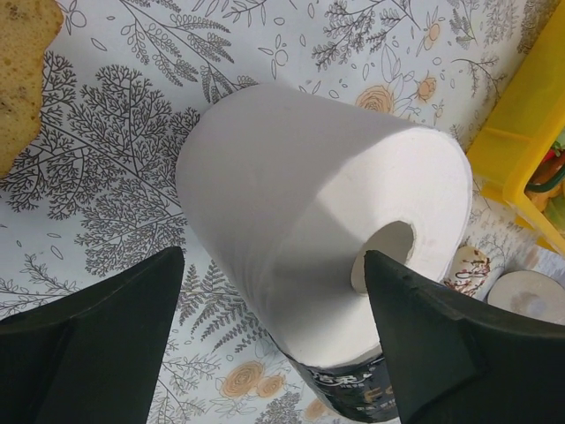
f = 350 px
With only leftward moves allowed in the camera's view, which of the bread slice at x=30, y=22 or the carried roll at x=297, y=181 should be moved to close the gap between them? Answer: The carried roll
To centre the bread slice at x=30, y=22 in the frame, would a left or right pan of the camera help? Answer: Left
